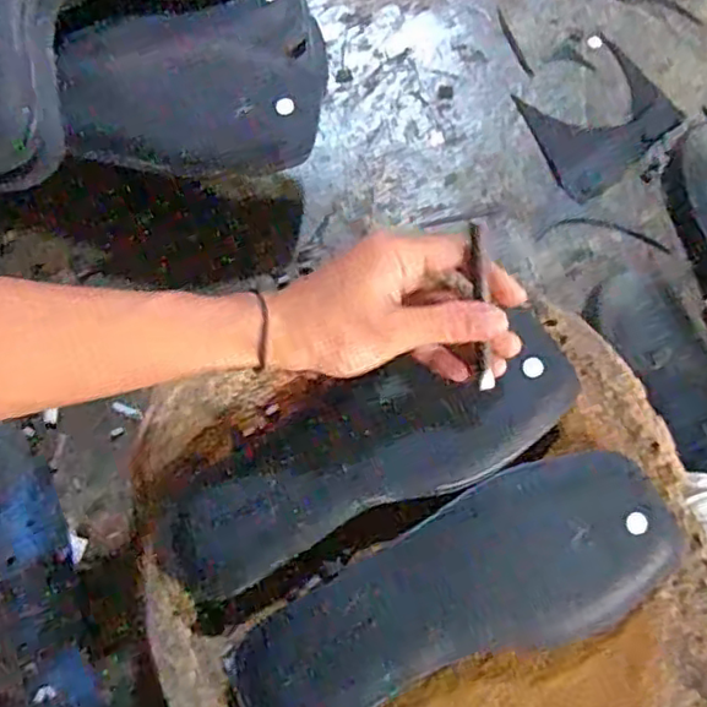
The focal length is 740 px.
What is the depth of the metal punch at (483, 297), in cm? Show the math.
Edge pixels: (475, 222), (487, 390)
Physical span ≈ 9.5 cm
Apparent span = √((487 - 475)² + (390 - 222)²) = 168 px
Distance from the camera = focal length × physical span / apparent span = 740 × 9.5 / 168 = 41.8 cm
